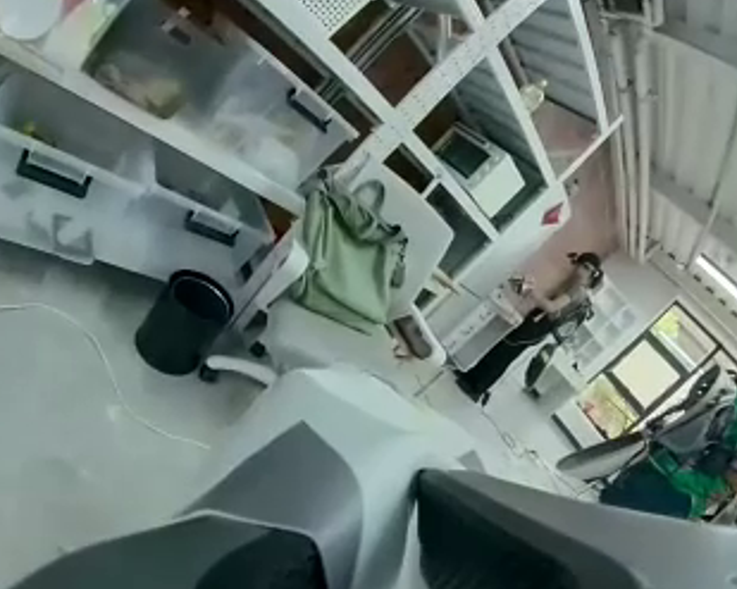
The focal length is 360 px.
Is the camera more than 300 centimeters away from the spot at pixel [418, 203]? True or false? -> false
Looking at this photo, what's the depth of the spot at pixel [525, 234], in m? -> 1.986 meters from the camera.
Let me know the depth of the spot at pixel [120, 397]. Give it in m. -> Approximately 0.871 meters.
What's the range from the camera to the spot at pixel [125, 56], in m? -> The depth is 0.666 meters.
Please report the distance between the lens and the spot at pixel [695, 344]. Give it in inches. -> Close to 150.3 inches.
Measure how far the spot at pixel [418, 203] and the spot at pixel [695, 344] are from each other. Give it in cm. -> It comes to 513.9 centimeters.
